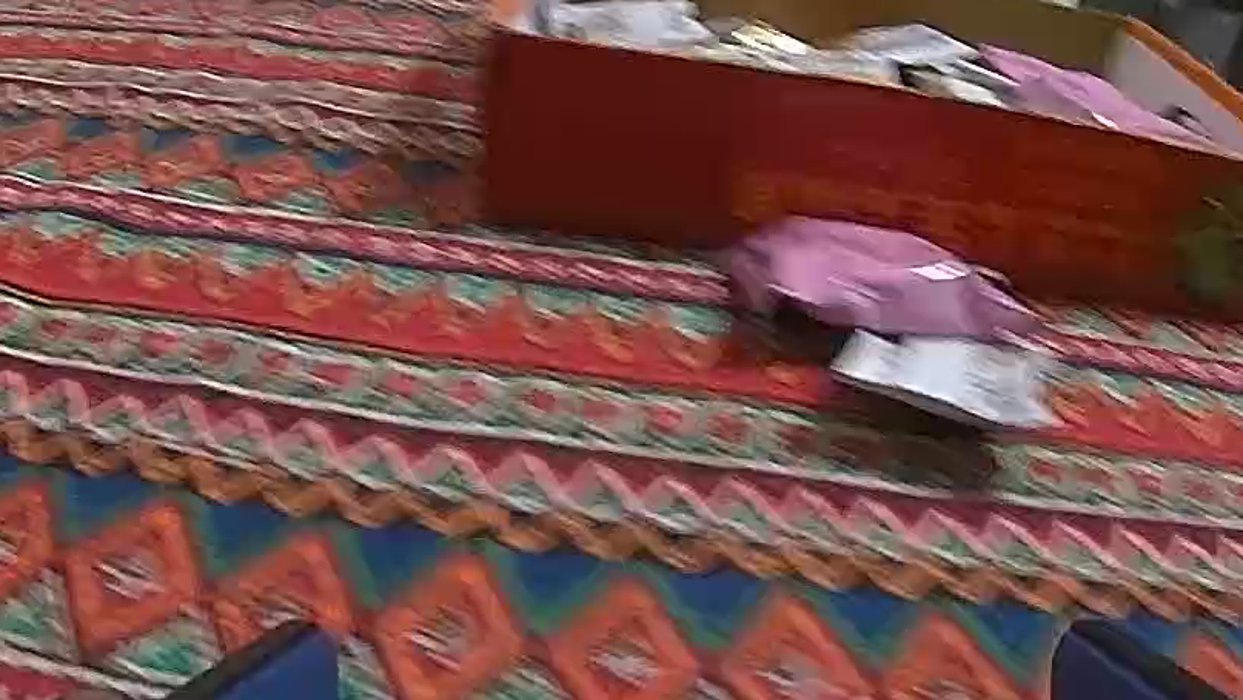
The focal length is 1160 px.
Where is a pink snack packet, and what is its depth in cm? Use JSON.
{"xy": [864, 278], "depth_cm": 33.5}
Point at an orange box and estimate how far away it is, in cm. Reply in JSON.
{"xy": [599, 139], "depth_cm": 37.1}
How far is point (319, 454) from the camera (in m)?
0.27
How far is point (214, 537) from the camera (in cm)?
23.6
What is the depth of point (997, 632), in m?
0.25
